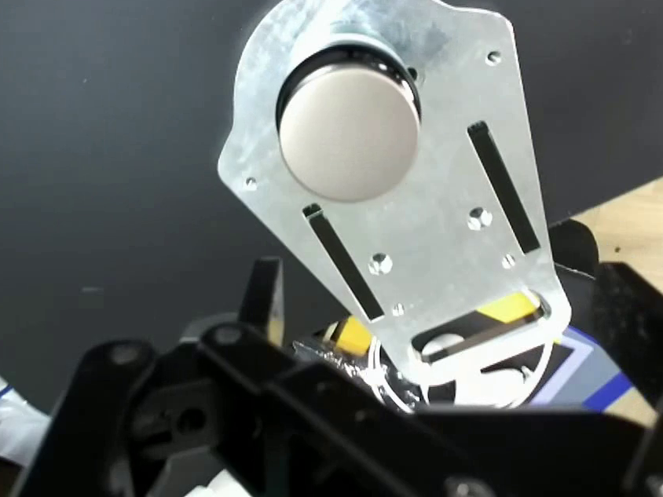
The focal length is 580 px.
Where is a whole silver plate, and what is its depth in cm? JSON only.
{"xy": [446, 40], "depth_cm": 31.5}
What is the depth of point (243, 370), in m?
0.103
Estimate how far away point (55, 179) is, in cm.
37.1
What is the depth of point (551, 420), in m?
0.095
